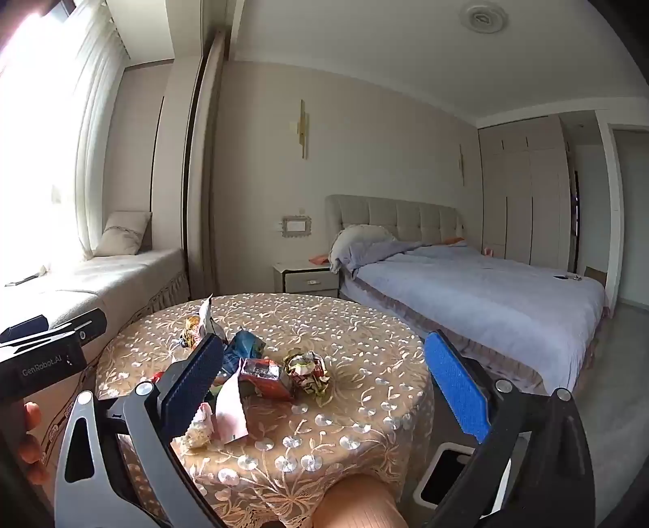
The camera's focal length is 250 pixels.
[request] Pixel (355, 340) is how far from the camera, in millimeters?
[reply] Roughly 548 mm.
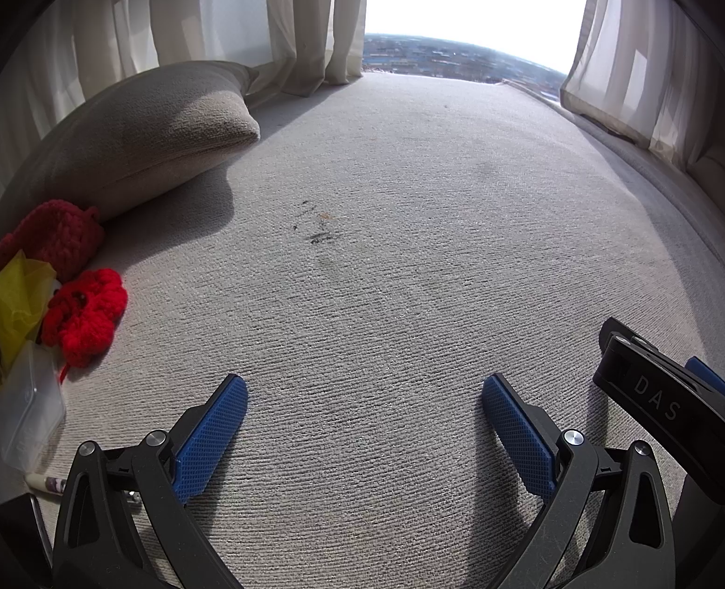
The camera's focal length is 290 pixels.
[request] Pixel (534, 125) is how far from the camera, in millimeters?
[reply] Roughly 356 mm.
